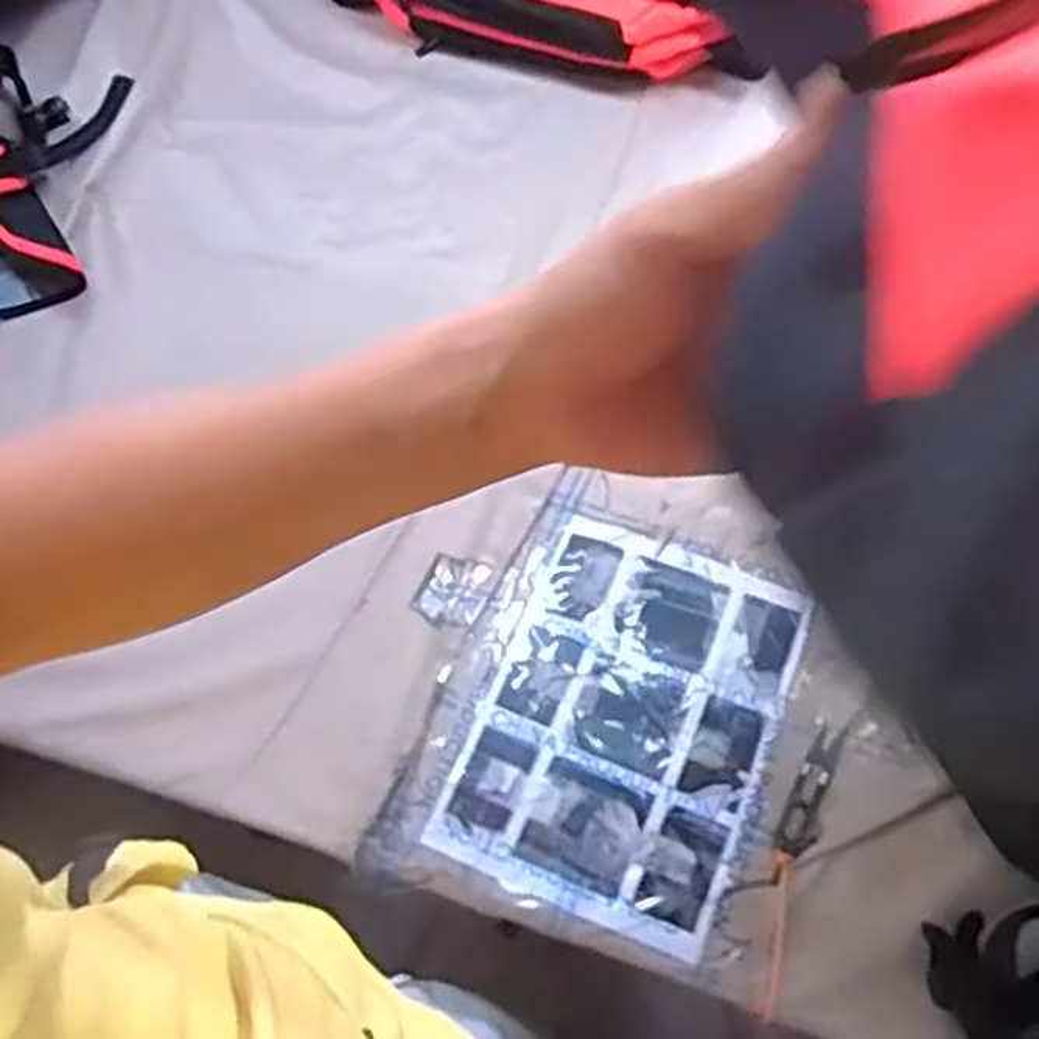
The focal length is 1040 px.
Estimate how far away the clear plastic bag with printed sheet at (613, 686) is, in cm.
79.1
